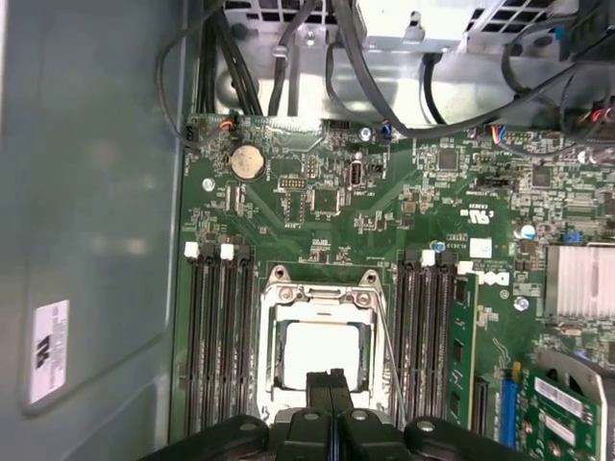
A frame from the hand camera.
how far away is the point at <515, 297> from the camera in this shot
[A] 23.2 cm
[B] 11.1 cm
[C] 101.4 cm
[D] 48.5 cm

[A]

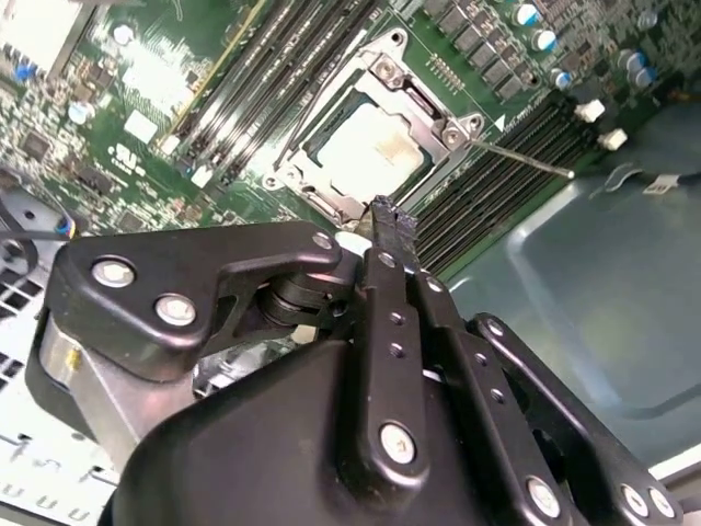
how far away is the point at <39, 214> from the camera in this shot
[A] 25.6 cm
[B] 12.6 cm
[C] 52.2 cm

[A]

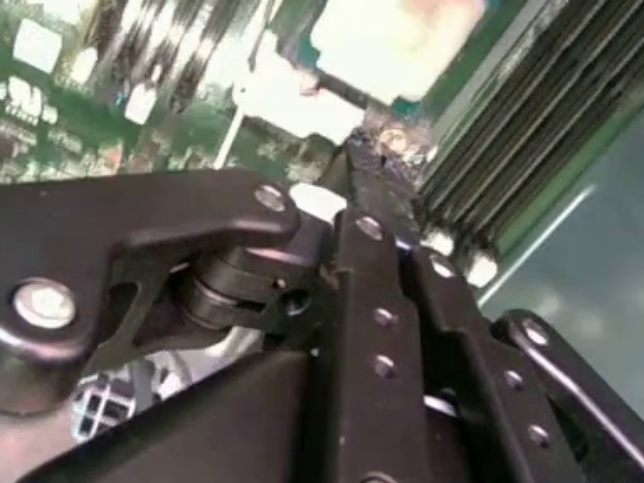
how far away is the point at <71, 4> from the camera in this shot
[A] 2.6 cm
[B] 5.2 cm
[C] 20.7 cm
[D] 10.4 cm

[C]

